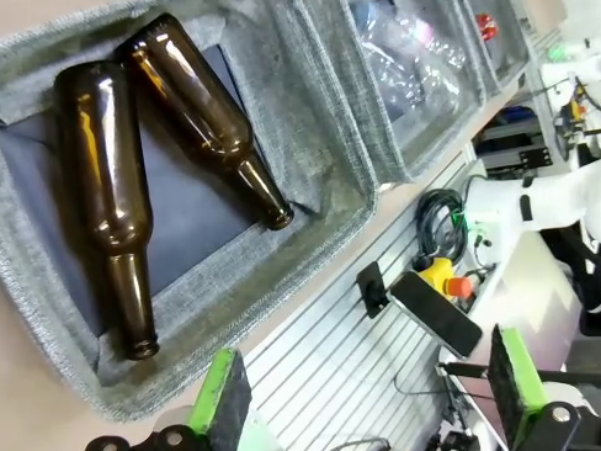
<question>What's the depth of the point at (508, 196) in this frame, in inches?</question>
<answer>It's about 34.7 in away.</answer>
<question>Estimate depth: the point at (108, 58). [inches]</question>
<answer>Its depth is about 11.1 in.</answer>
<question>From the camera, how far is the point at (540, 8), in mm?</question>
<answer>About 1424 mm from the camera.</answer>
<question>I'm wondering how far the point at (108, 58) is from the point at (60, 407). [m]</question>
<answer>About 0.252 m, straight-line.</answer>
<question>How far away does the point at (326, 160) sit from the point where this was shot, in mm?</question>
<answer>Its depth is about 399 mm.</answer>
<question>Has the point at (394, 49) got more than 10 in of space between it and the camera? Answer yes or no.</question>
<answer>Yes.</answer>
